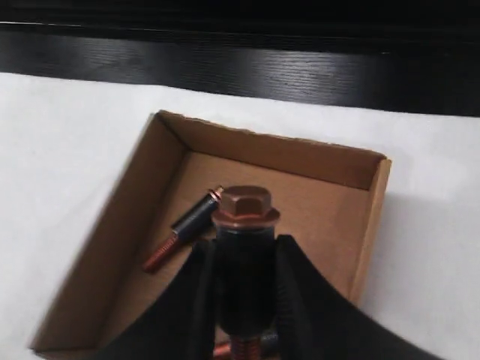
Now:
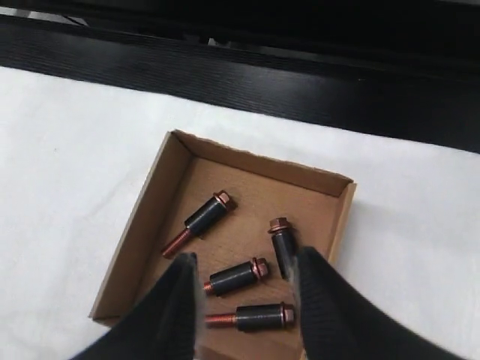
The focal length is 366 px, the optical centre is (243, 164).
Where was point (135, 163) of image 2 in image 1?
[121, 163]
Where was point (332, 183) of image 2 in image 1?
[358, 164]
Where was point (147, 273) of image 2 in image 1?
[126, 294]
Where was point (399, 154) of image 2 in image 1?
[445, 134]
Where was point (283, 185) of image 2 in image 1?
[297, 179]
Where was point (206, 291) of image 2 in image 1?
hidden
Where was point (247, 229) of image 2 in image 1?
hidden
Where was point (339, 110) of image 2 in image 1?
[363, 88]
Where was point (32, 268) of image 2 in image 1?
out of view
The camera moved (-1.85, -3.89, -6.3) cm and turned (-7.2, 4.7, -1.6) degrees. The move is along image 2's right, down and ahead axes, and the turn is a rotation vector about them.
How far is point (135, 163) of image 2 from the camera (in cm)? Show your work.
Match in image 1: (121, 163)
Lens distortion: small
Without the rotation = (121, 163) rotated by (7.2, -4.7, 1.6) degrees = (86, 112)
Disparity in y = 112 - 163 = -51 px
Pixels from centre = 112 - 164 = -52 px
Depth = (focal length * move down - pixels from centre * move ahead) / disparity = (366 * (-3.89) - (-52) * (-6.3)) / (-51) = (-1423.74 - 327.6) / (-51) = -1751.34 / (-51) = 34.3 cm
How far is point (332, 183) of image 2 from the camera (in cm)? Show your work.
Match in image 1: (358, 164)
Lens distortion: small
Without the rotation = (358, 164) rotated by (7.2, -4.7, 1.6) degrees = (327, 121)
Disparity in y = 121 - 183 = -62 px
Pixels from centre = 121 - 164 = -43 px
Depth = (focal length * move down - pixels from centre * move ahead) / disparity = (366 * (-3.89) - (-43) * (-6.3)) / (-62) = (-1423.74 - 270.9) / (-62) = -1694.64 / (-62) = 27.3 cm
